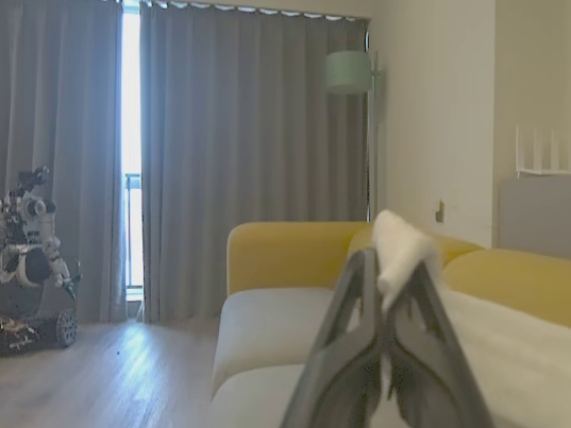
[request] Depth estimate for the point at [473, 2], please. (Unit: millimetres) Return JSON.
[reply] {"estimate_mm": 1867}
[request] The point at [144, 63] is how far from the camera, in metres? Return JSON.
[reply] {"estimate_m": 3.569}
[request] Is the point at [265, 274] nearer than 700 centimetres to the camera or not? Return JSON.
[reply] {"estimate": true}
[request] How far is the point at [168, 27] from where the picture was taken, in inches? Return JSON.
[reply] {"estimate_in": 140.9}
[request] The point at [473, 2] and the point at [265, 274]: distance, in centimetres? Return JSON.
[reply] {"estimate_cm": 165.3}
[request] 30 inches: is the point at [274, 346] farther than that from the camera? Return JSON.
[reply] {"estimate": true}
